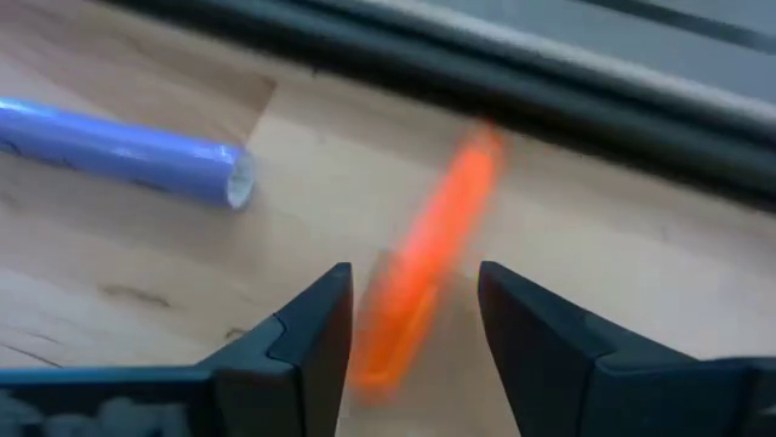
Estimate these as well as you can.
If the aim is to nudge the blurred orange marker at pixel x=424, y=262 so it ends up further from the purple marker at pixel x=121, y=152, should the gripper contact the blurred orange marker at pixel x=424, y=262 on its left or right side from the camera's perspective? Left
If a printed copy of the photo were rotated by 180 degrees twice, where would the purple marker at pixel x=121, y=152 be, left or right? Left
